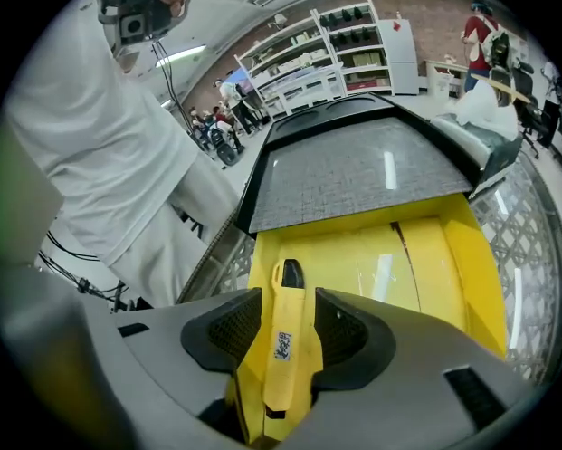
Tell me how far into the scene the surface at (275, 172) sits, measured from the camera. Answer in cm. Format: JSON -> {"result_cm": 16.7}
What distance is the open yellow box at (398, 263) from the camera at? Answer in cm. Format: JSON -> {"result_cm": 10.2}
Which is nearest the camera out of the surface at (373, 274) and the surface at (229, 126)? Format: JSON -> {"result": "surface at (373, 274)"}
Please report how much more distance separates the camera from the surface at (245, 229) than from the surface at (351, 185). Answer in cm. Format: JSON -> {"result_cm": 2.3}
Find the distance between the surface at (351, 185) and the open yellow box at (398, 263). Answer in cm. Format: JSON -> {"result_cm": 8.7}
